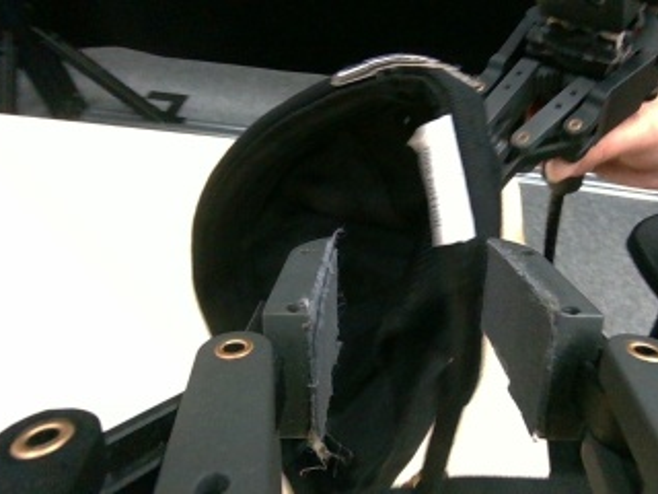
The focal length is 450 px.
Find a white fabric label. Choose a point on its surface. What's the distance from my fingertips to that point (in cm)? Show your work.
Where the fingertips would meet: pixel (410, 276), depth ≈ 11.4 cm
White fabric label: pixel (434, 138), depth ≈ 14.0 cm
Forward = object depth - fingertip depth = 14.0 - 11.4 = 2.6 cm
Right of the fingertips ≈ 1.0 cm
Down from the fingertips ≈ -4.2 cm
Total distance = √(forward² + right² + down²) = √(2.6² + 1.0² + (-4.2)²) = 5.0 cm
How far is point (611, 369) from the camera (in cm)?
6.5
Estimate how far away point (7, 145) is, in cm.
41.3
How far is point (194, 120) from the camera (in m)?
1.40
